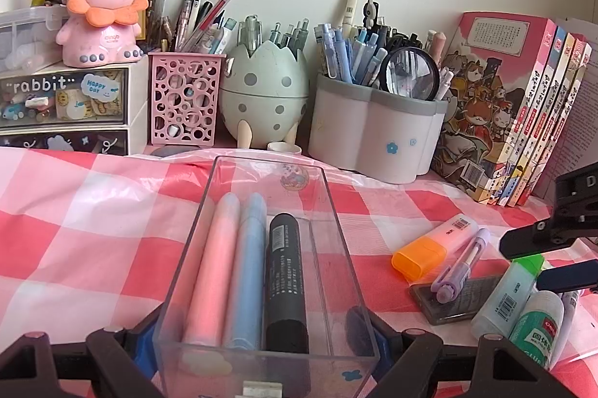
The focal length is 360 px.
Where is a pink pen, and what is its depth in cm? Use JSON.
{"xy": [449, 283], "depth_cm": 18.9}
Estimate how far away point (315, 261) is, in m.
0.219
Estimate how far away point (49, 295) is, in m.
0.157
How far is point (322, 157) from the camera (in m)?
0.351
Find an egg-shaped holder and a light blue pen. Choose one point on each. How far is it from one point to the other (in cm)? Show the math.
Egg-shaped holder: pixel (263, 91), depth ≈ 32.0 cm
Light blue pen: pixel (247, 294), depth ≈ 16.3 cm
Gap across the image ≈ 15.6 cm
Depth gap = 32.0 - 16.3 = 15.7 cm
Distance = sqrt(gap across the image^2 + depth gap^2) = sqrt(15.6^2 + 15.7^2) = 22.1 cm
